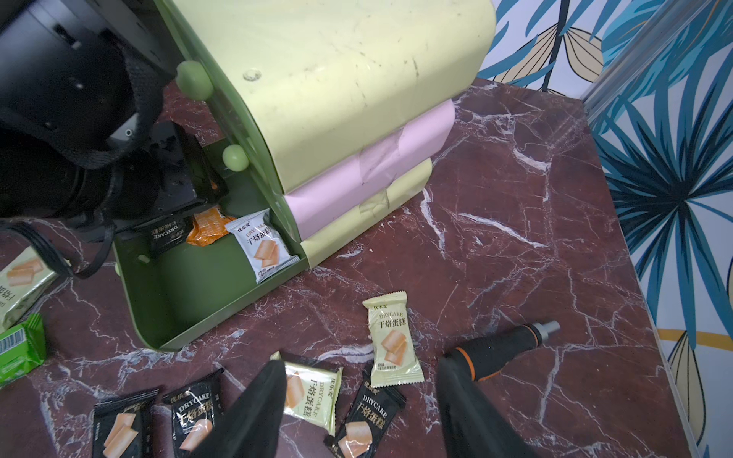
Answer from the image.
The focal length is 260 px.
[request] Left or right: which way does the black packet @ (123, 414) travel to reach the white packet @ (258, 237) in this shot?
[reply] right
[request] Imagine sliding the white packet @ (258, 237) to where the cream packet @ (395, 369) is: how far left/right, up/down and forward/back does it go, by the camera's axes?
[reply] right 16.0 centimetres / down 12.7 centimetres / back 4.3 centimetres
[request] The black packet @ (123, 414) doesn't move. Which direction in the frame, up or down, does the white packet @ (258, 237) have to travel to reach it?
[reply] down
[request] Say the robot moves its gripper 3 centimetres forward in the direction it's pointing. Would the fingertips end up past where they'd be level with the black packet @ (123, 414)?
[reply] no
